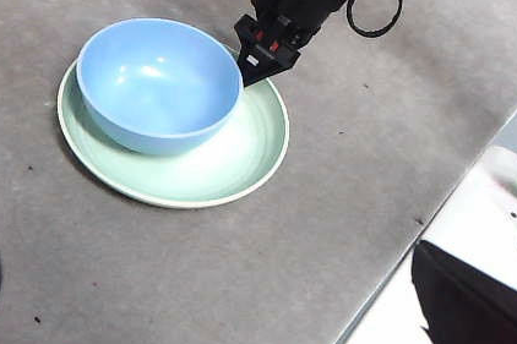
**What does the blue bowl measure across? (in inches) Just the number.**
5.3

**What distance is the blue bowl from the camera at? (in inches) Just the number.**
20.2

